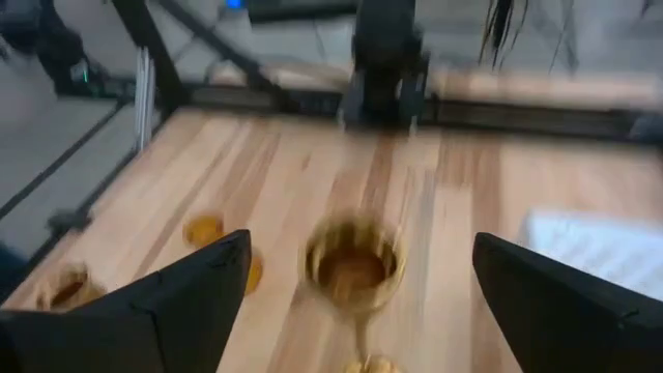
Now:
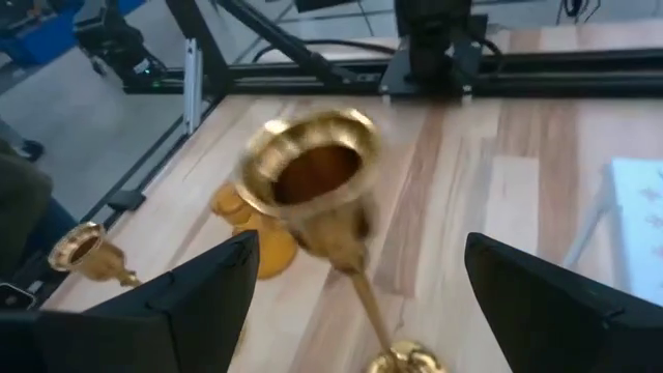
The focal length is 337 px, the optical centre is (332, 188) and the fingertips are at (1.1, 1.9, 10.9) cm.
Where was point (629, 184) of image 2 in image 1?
[544, 231]
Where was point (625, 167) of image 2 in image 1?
[541, 217]
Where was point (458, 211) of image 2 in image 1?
[407, 236]
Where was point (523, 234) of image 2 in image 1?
[460, 258]
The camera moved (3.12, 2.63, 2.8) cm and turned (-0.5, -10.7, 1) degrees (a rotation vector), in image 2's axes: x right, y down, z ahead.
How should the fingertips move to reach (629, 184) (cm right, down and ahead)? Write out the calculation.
Match in image 1: (544, 231)
Lens distortion: small
With the camera's turn undone = (544, 231) rotated by (0.5, 10.7, -1) degrees = (645, 230)
Disparity in y = 230 - 184 = 46 px
Pixels from centre = 230 - 188 = 42 px
Depth = (focal length * move down - pixels from centre * move ahead) / disparity = (337 * 2.63 - 42 * 2.8) / 46 = (886.31 - 117.6) / 46 = 768.71 / 46 = 16.7 cm
Right of the camera: about 14.9 cm
Down from the camera: about -0.2 cm
Offset = (right, down, depth) - fingertips = (14.9, -0.2, 16.7) - (1.1, 1.9, 10.9) = (13.8, -2.1, 5.8) cm
Would the fingertips close on that exact spot? no
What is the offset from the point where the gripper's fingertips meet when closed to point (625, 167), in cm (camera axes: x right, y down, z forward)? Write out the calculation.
Match in image 1: (541, 217)
Lens distortion: small
With the camera's turn undone = (541, 217) rotated by (0.5, 10.7, -1) degrees = (641, 213)
Disparity in y = 213 - 167 = 46 px
Pixels from centre = 213 - 188 = 25 px
Depth = (focal length * move down - pixels from centre * move ahead) / disparity = (337 * 2.63 - 25 * 2.8) / 46 = (886.31 - 70) / 46 = 816.31 / 46 = 17.7 cm
Right of the camera: about 15.6 cm
Down from the camera: about -1.1 cm
Offset = (right, down, depth) - fingertips = (15.6, -1.1, 17.7) - (1.1, 1.9, 10.9) = (14.5, -3.0, 6.8) cm
Would the fingertips close on that exact spot? no
